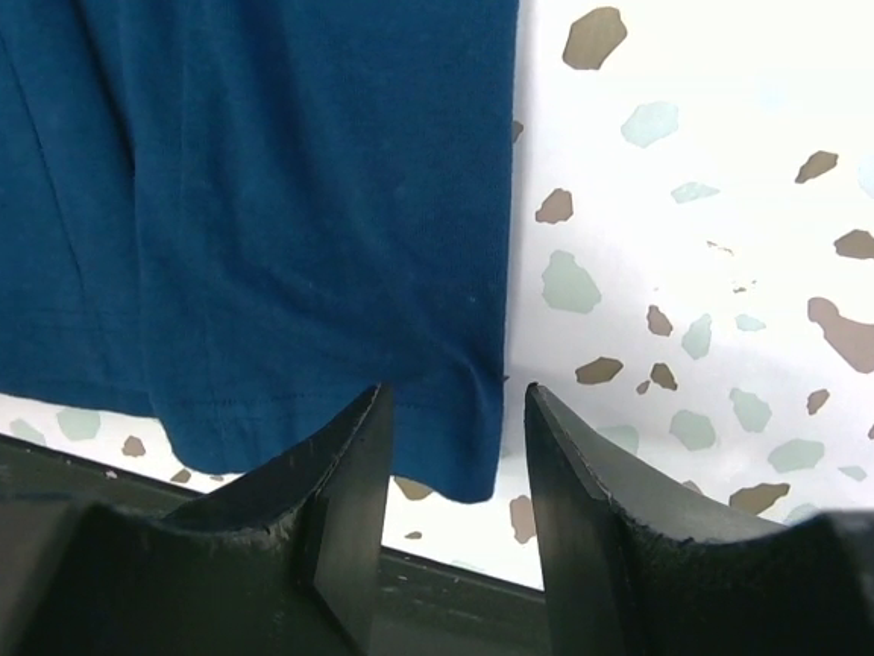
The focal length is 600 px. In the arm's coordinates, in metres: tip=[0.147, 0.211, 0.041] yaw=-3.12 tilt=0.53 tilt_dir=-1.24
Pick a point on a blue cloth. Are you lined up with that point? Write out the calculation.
Blue cloth: pixel (240, 158)
Going straight down, the gripper lands at: (475, 354)
Gap right in the image ≈ -0.064 m
Gap up in the image ≈ 0.055 m
Image right, in the arm's axes = (cos(yaw), sin(yaw)) = (cos(-3.12), sin(-3.12)) = (-1.000, -0.022)
Image up, in the arm's axes = (-sin(yaw), cos(yaw)) = (0.022, -1.000)
Move = gap right * image right + gap up * image up = -0.064 * (-1.000, -0.022) + 0.055 * (0.022, -1.000) = (0.065, -0.054) m
New position = tip + move = (0.147, 0.211) + (0.065, -0.054) = (0.212, 0.157) m
Distance to move = sqrt(0.065^2 + (-0.054)^2) = 0.085 m
Lined up (within 0.02 m)? 0.085 >= 0.02, so no
